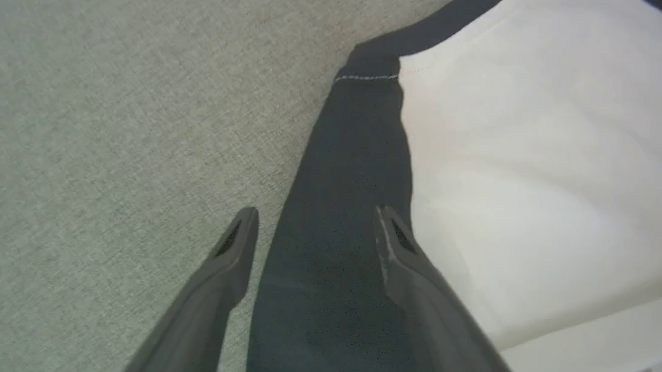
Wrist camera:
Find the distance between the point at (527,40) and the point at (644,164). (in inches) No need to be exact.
4
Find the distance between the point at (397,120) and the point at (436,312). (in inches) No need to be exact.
3
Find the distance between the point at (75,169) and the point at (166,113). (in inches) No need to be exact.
2
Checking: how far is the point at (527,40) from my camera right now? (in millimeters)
147
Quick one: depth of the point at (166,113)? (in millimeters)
135
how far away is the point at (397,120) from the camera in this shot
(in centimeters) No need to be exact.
13
